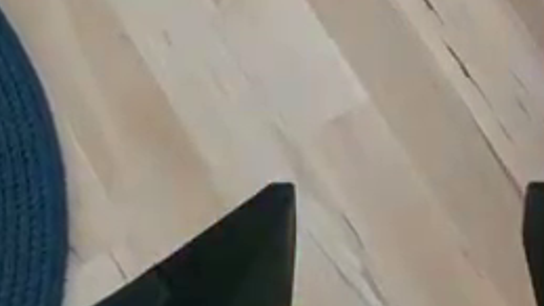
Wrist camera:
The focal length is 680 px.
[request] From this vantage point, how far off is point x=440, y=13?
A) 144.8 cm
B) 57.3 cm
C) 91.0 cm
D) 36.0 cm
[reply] D
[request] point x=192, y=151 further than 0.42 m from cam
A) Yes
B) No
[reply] B
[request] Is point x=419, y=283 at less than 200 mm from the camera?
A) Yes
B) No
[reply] B
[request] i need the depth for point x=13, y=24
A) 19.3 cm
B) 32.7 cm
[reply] B
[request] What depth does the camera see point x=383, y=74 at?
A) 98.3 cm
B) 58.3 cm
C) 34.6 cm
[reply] C
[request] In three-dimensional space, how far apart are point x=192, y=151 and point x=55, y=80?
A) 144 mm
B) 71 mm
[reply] B
